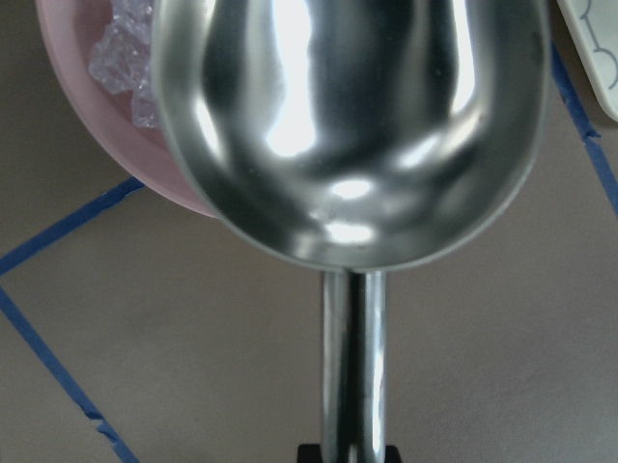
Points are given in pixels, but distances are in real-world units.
Input: How far is the spot at pixel (560, 336) away from the spot at pixel (535, 247)? No need to be exact. Don't use digits.
Output: Seven centimetres.
Input: How long would a straight line from the spot at pixel (351, 177) to the spot at pixel (223, 339) be? No need to be exact. Don't use digits.
Output: Twenty-two centimetres.
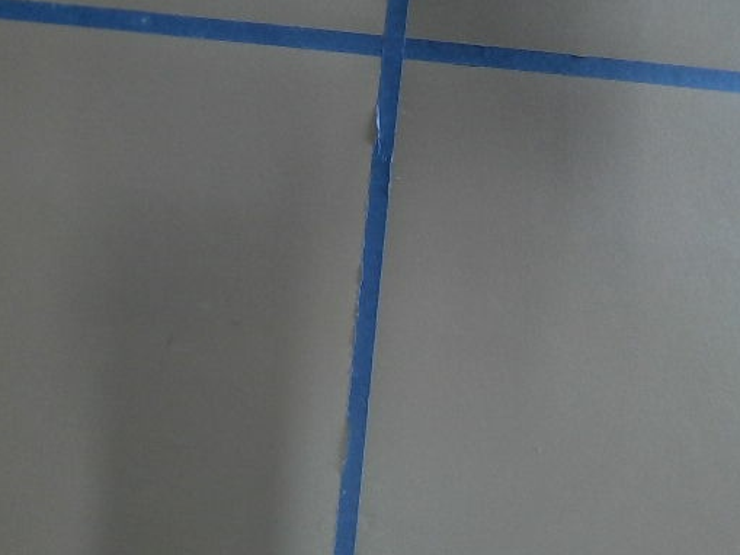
Input: How far is the spot at pixel (118, 414) away from the spot at pixel (377, 249)? No need to be exact. Don't use digits.
Output: Fifteen centimetres.
Input: How long would a straight line from the spot at pixel (573, 225) to the spot at pixel (689, 146) be? No need to be exact. Don't use digits.
Output: Seven centimetres.
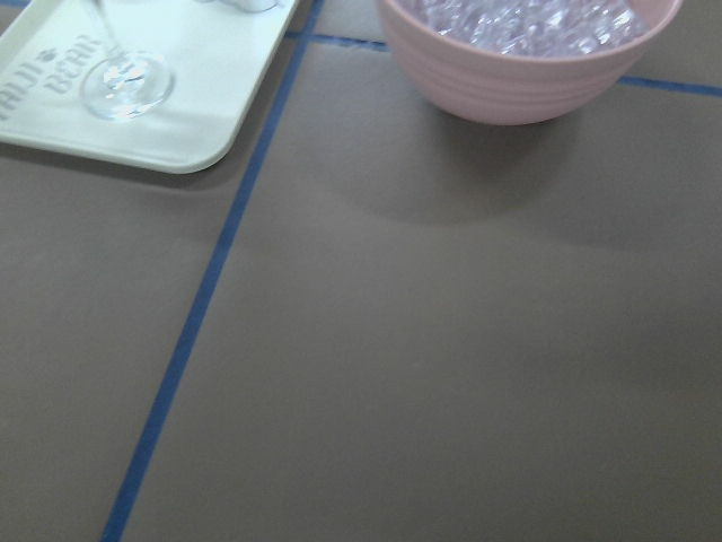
Input: How far is the spot at pixel (214, 182) away from the spot at pixel (364, 293)? No need to be exact. Don't use digits.
Output: Thirteen centimetres.
Input: How long would a straight line from the spot at pixel (11, 477) to the spot at pixel (422, 277) be? No need to be exact. Don't use digits.
Output: Twenty-four centimetres.
